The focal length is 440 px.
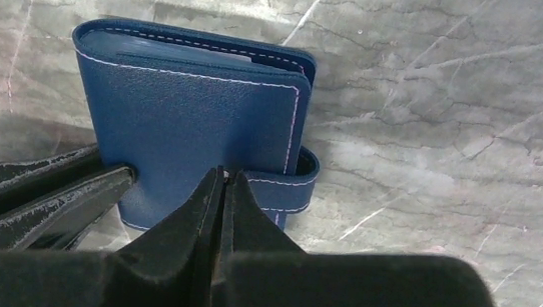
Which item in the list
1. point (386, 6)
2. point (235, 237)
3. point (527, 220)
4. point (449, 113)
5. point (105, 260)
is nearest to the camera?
point (105, 260)

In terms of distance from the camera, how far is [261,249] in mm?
81

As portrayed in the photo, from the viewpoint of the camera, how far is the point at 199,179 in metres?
0.169

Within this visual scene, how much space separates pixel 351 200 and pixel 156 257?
0.120 meters

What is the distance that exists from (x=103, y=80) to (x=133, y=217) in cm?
8.2

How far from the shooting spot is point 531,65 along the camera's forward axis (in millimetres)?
125

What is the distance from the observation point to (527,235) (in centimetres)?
17.7

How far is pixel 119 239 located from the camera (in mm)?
245

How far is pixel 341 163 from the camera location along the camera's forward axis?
0.168 m

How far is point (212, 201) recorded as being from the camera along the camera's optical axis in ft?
0.358

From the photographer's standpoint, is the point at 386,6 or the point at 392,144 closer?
the point at 386,6

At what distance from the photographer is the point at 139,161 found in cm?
16.8

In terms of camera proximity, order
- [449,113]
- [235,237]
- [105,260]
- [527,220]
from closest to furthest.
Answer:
[105,260], [235,237], [449,113], [527,220]

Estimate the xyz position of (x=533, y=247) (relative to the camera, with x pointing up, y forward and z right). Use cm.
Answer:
(-3.7, 18.1, 10.4)

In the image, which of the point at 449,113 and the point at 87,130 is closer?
the point at 449,113

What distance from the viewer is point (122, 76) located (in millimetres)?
134

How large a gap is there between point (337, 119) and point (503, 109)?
0.051 meters

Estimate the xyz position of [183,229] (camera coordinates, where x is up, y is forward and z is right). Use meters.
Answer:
(-0.016, 0.091, -0.018)

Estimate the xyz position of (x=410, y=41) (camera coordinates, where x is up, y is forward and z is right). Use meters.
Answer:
(0.033, 0.126, 0.040)

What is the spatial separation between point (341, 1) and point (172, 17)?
5.3 cm

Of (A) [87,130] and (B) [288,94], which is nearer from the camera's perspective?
(B) [288,94]

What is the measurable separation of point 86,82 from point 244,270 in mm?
126

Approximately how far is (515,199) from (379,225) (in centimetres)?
5.2
